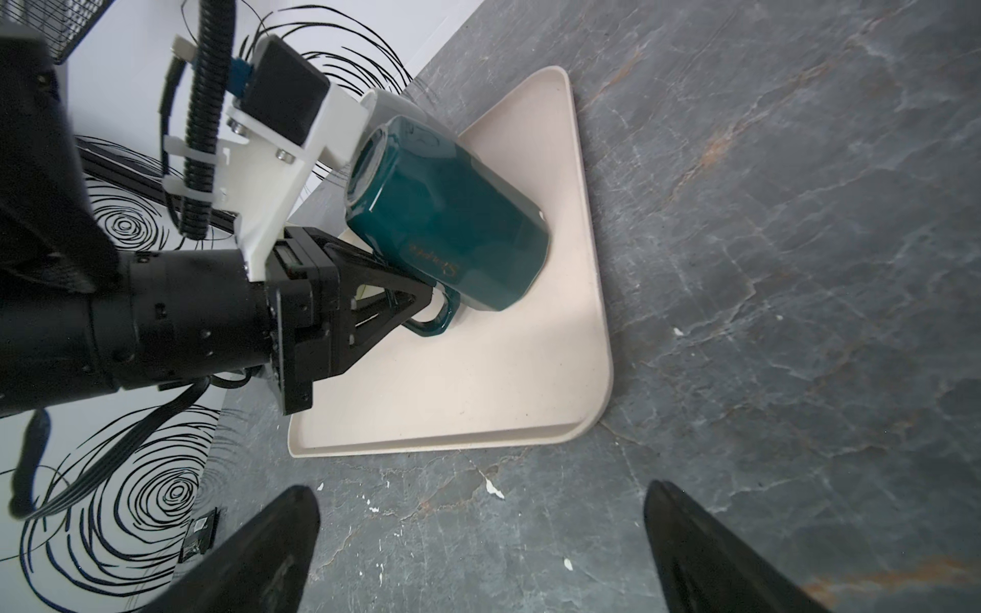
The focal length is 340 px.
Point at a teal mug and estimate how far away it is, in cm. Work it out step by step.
Pixel: (451, 223)
Edges: (378, 253), (505, 181)
Span in pixels = √((505 - 378)² + (253 - 181)²) = 146 px
Actual span ≈ 8.5 cm
Distance = focal length × actual span / span in pixels = 340 × 8.5 / 146 = 19.8 cm
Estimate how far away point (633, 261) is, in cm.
19.0
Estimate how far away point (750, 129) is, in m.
0.17
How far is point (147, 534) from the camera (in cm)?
60.7
